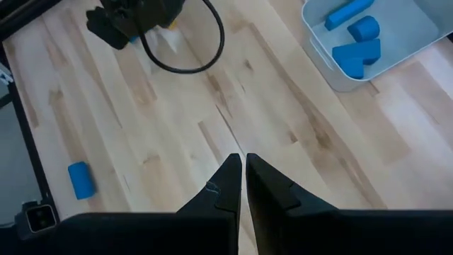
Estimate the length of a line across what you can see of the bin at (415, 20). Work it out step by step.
Actual span ≈ 18.6 cm
Edges: (303, 46), (428, 46)
Span in pixels = 428 − 303 = 125 px
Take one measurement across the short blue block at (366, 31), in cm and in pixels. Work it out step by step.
Actual span ≈ 3.5 cm
Edges: (359, 20), (371, 39)
Span in pixels = √((371 − 359)² + (39 − 20)²) = 22 px
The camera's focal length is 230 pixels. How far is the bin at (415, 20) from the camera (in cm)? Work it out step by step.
Distance = focal length × actual span ÷ span in pixels = 230 × 18.6 ÷ 125 = 34.2 cm
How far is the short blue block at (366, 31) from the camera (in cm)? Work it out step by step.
Distance = focal length × actual span ÷ span in pixels = 230 × 3.5 ÷ 22 = 36.6 cm
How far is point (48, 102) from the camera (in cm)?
47.4
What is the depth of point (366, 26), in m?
0.350
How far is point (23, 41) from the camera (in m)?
0.515
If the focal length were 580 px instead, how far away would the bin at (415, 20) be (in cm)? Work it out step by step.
Distance = focal length × actual span ÷ span in pixels = 580 × 18.6 ÷ 125 = 86.3 cm
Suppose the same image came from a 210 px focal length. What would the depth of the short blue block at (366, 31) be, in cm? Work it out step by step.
Distance = focal length × actual span ÷ span in pixels = 210 × 3.5 ÷ 22 = 33.4 cm
